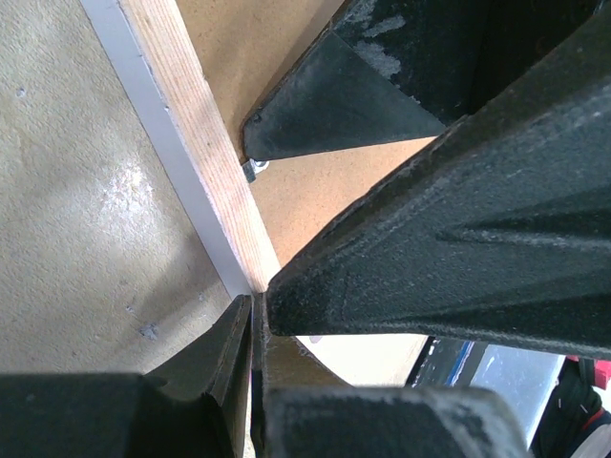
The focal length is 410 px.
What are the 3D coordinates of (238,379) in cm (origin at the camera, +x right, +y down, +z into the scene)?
(-1.3, 2.9, 7.8)

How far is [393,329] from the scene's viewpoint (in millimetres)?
82

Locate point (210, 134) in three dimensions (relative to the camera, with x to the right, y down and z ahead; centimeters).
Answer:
(-2.8, -2.8, 11.8)

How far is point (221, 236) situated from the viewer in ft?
0.437

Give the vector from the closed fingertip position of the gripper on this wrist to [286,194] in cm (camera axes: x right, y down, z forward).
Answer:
(1.1, -4.0, 1.7)

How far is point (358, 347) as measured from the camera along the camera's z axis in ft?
0.818

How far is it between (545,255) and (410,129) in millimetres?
79

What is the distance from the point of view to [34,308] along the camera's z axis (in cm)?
11.1

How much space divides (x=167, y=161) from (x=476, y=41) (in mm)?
103

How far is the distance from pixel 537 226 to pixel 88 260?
115mm

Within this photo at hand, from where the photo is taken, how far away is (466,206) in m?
0.065

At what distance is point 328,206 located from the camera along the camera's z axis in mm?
186

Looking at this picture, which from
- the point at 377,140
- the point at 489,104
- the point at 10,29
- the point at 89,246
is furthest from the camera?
the point at 377,140

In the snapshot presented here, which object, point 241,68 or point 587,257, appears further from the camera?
point 241,68

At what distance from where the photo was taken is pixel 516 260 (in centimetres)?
7.4

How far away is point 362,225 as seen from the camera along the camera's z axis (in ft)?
0.225

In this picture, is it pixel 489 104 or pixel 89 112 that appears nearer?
pixel 489 104

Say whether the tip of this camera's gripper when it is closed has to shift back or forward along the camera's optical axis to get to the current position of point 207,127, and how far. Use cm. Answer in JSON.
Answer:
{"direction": "back", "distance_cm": 3.0}

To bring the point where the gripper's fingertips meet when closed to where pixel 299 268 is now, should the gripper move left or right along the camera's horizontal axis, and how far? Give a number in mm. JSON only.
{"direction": "right", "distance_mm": 18}

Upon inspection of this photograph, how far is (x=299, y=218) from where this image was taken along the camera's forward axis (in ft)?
0.567

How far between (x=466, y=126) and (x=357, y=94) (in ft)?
0.242

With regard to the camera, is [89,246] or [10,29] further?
[89,246]

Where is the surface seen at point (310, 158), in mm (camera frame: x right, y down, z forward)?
(2, -29, 170)

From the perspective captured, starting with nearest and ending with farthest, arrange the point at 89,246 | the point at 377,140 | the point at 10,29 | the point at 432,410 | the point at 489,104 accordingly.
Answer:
the point at 432,410, the point at 489,104, the point at 10,29, the point at 89,246, the point at 377,140

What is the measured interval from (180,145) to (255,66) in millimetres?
42

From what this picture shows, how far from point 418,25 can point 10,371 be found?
15.7 centimetres

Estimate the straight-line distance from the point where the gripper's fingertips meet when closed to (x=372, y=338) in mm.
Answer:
134
